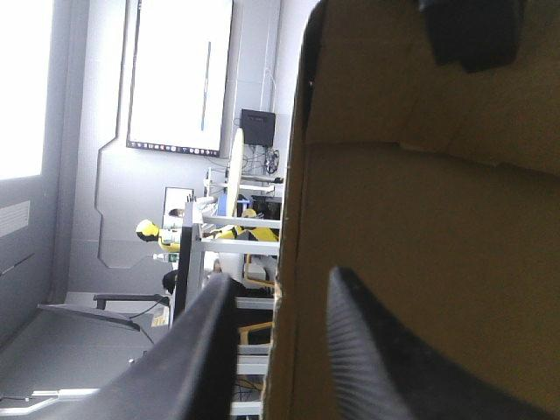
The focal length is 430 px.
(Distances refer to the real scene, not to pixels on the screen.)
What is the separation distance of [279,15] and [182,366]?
17.411ft

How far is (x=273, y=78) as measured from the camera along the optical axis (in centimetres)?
513.7

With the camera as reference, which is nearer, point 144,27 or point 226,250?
point 226,250

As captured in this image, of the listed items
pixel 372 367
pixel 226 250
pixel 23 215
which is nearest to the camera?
pixel 372 367

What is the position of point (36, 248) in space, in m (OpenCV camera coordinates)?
(-2.461, 0.612, 4.477)

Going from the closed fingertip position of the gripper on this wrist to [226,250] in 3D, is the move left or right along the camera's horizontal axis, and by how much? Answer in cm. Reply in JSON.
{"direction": "left", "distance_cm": 21.4}

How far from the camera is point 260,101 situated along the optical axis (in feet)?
17.10

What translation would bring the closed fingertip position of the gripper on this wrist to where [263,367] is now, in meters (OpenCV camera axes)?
(-0.056, 0.733, 1.730)

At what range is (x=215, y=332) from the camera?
0.291ft

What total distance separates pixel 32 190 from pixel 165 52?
80.68 inches

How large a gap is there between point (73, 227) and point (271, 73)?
9.405 ft

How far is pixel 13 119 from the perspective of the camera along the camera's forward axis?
3795 mm

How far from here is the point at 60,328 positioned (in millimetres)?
4470

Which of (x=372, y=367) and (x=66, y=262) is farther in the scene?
(x=66, y=262)

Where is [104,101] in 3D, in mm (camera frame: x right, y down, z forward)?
(-1926, -971, 4878)

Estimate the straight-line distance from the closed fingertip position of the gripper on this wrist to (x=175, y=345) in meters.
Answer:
0.04

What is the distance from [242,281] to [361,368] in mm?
4300

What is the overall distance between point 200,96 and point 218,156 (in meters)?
0.73

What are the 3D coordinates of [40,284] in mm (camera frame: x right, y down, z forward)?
(-2505, 1025, 4643)

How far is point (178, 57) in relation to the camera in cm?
497.6

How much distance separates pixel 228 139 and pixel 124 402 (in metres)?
5.21

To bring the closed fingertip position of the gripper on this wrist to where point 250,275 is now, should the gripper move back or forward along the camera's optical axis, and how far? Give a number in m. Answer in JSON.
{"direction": "forward", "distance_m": 4.278}

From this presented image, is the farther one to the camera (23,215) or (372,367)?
(23,215)

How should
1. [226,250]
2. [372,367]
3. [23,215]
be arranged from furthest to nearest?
[23,215] → [226,250] → [372,367]

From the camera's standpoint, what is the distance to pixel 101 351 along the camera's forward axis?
4242 millimetres

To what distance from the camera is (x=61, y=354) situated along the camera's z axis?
4.15 metres

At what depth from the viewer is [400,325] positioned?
0.284 feet
